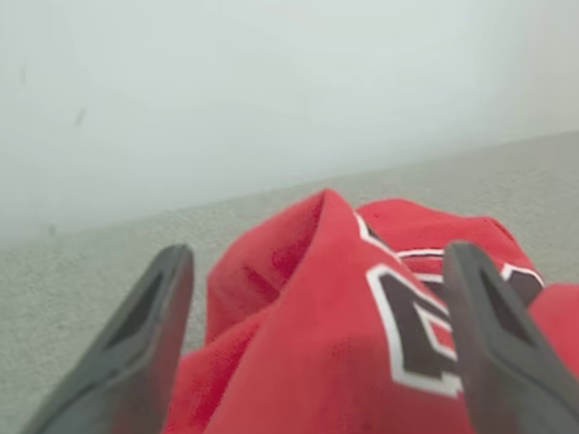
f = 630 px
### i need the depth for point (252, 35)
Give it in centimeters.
47.3

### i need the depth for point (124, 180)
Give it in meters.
0.478

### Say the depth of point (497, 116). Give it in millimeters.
657

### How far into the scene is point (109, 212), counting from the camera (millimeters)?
483

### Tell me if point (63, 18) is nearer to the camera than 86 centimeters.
Yes

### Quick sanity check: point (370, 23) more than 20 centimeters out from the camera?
Yes

